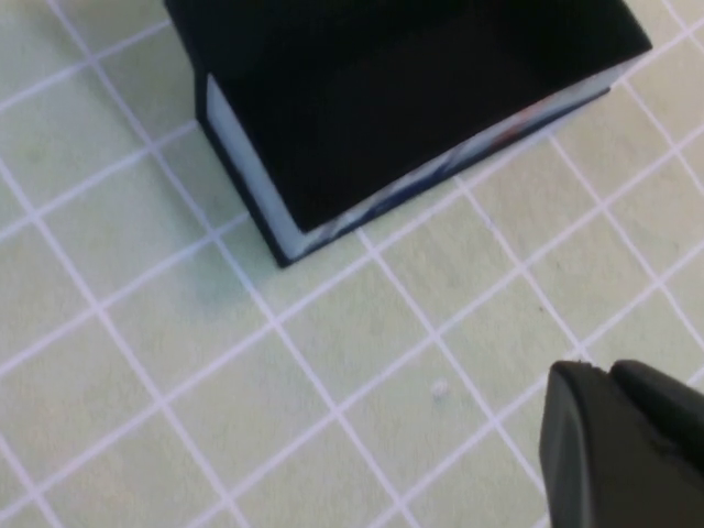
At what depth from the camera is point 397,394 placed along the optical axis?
0.820 ft

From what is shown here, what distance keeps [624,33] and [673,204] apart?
7.8 centimetres

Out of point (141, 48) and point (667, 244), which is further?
point (667, 244)

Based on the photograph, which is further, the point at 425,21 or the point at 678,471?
the point at 425,21

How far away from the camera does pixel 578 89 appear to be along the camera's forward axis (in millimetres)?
266

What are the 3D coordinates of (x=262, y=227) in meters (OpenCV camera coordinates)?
(-0.032, -0.018, 0.250)

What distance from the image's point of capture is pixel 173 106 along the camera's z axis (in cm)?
25.6

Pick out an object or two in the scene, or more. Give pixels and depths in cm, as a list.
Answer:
- case (384, 88): 23.6 cm

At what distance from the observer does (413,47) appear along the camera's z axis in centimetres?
24.2

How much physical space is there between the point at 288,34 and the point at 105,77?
0.244 feet

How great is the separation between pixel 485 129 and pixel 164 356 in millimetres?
141

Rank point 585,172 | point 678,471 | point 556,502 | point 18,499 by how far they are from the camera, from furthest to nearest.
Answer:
point 585,172
point 18,499
point 556,502
point 678,471

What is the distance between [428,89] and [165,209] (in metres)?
0.11

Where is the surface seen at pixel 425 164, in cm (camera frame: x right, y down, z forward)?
(2.7, -3.9, 23.5)

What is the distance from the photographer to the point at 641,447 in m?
0.08

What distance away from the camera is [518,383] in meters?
0.26

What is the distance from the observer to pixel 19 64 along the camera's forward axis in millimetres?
247

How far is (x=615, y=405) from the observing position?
9.5 cm
